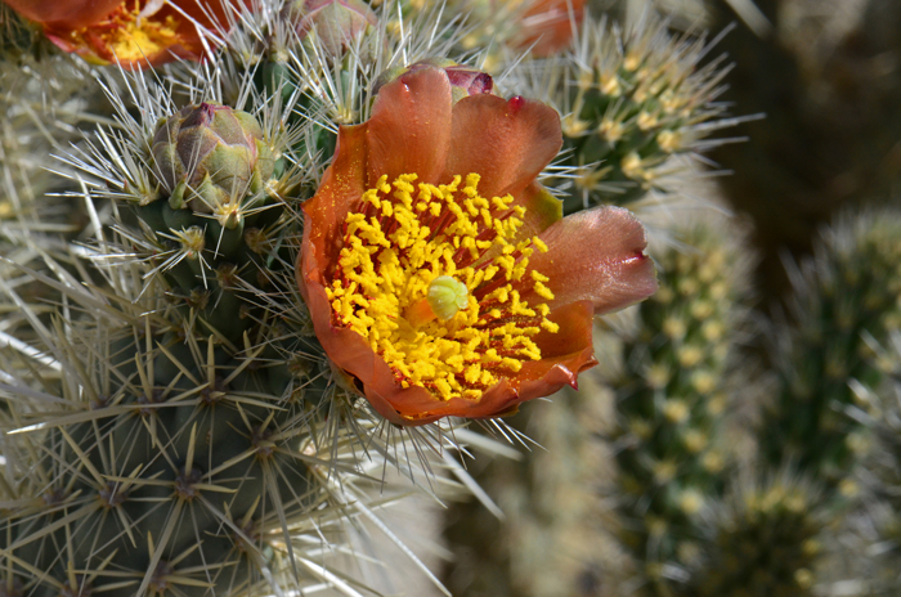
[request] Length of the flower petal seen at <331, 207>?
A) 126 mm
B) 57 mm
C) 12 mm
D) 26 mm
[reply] D
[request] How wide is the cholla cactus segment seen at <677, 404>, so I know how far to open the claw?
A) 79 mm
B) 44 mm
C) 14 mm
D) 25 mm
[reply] D
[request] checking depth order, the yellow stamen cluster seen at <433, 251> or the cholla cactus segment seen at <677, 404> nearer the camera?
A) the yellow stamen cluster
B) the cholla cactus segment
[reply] A
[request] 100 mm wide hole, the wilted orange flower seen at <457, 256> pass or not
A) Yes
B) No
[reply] A
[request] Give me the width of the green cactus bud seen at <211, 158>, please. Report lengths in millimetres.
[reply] 15 mm
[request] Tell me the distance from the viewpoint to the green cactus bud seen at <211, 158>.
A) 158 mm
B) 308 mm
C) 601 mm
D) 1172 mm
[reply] A
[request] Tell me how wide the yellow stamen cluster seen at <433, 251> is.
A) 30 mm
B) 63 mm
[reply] A
